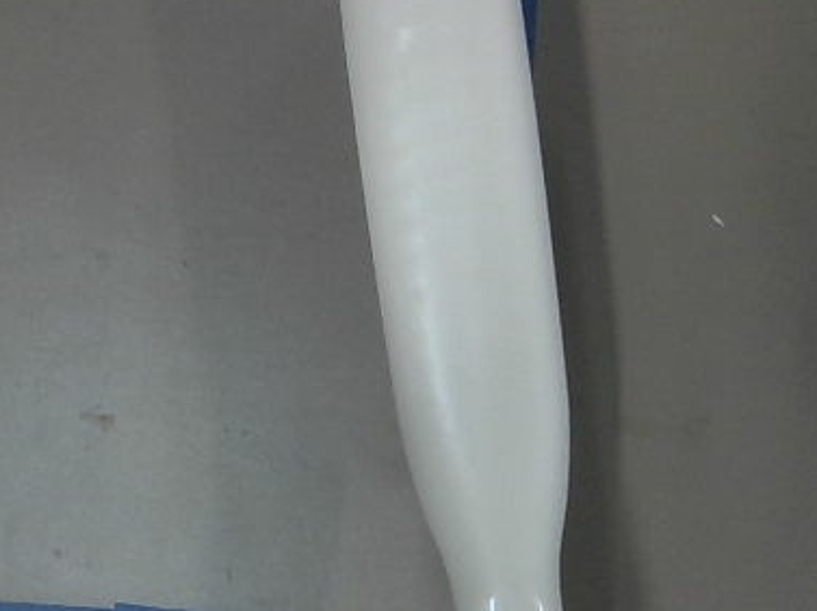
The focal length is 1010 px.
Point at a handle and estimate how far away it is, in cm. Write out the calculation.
Position in the image: (467, 317)
Edge pixels: (399, 414), (567, 393)
Apparent size = sqrt((567 - 399)^2 + (414 - 393)^2) = 169 px
Actual size: about 3.6 cm
Distance = focal length * actual size / apparent size = 1010 * 3.6 / 169 = 21.5 cm
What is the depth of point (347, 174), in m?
0.270
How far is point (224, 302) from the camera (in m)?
0.275
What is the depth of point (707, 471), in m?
0.269
